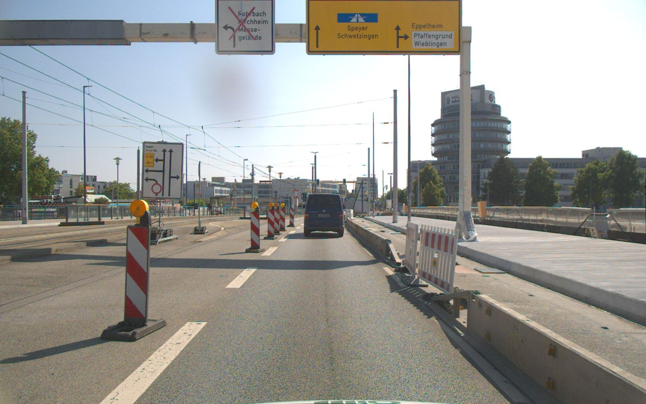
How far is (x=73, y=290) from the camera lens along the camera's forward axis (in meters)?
9.04

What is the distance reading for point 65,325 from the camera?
6.54 m

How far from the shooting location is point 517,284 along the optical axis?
10939mm

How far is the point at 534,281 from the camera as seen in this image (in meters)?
11.3

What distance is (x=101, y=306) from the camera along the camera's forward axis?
7.71 m

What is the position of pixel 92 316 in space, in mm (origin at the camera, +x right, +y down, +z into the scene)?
(-3076, 1460, 7083)

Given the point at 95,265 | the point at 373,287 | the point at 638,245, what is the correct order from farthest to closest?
1. the point at 638,245
2. the point at 95,265
3. the point at 373,287

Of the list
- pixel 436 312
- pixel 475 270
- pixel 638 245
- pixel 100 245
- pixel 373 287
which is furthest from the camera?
pixel 100 245

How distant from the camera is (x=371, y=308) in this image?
7.84 m

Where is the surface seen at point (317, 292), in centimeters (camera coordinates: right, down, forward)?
(-19, 151, 914)

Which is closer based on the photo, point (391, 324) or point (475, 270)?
point (391, 324)

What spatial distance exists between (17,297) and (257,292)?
3637 mm

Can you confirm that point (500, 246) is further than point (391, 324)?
Yes

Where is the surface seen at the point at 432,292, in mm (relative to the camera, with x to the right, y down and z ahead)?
(1668, 1417, 8662)

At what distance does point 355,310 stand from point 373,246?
36.7 ft

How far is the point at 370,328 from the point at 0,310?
5028mm

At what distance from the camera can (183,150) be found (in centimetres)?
2014

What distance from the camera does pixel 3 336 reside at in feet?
19.3

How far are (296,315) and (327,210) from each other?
17.1 m

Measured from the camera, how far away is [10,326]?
6498 mm

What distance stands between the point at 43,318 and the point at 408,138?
2971 centimetres

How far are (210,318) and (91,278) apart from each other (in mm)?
4493

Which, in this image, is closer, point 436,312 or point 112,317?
point 112,317
